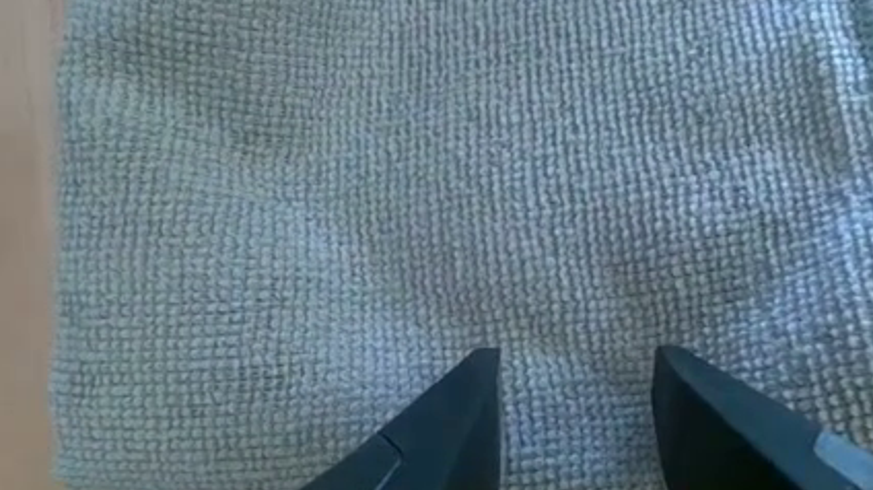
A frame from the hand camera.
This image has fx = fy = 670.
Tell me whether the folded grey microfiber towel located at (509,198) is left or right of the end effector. left
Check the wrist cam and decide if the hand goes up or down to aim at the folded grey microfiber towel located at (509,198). up
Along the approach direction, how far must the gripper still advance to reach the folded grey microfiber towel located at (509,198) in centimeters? 2.6 cm
